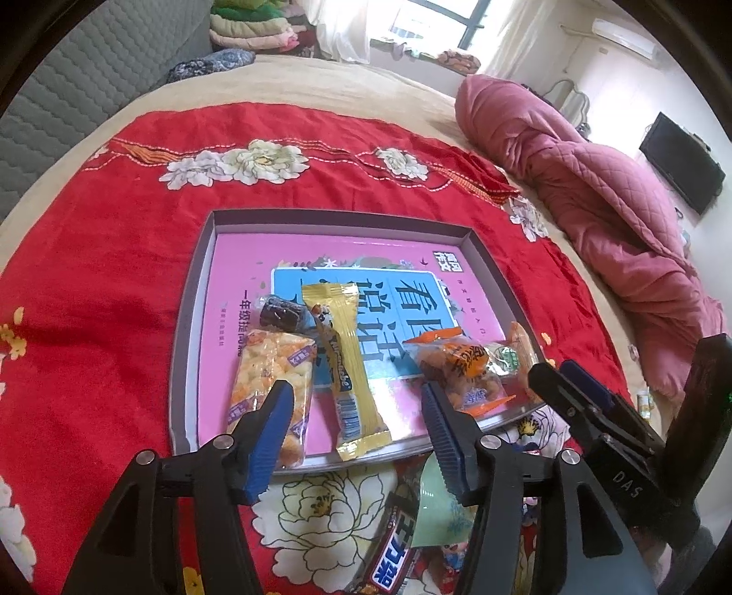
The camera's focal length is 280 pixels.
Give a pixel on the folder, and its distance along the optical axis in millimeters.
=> I can't find the folder in this picture.
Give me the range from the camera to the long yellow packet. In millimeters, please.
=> 172 millimeters
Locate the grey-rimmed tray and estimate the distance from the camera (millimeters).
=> x=183, y=321, 170 millimeters
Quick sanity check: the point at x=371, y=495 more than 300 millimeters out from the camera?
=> no
